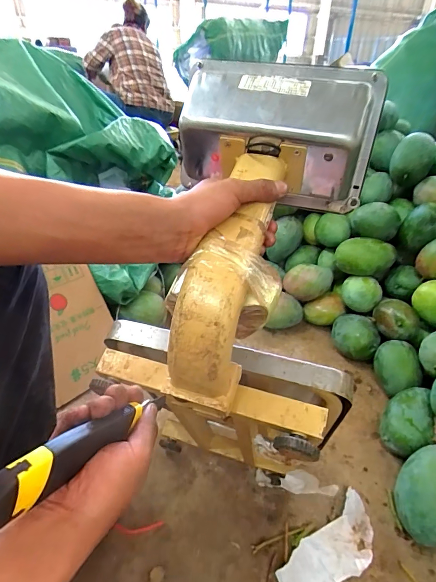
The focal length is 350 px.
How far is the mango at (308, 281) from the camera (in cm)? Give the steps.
Endpoints: (282, 283), (332, 282)
True size ≈ 13.7 cm
Size in pixels = sqrt((332 - 282)^2 + (283 - 282)^2) = 50 px
Distance = focal length * true size / size in pixels = 350 * 13.7 / 50 = 95.9 cm
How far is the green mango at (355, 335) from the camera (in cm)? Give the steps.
Endpoints: (331, 338), (380, 338)
True size ≈ 12.1 cm
Size in pixels = 380 - 331 = 49 px
Distance = focal length * true size / size in pixels = 350 * 12.1 / 49 = 86.4 cm
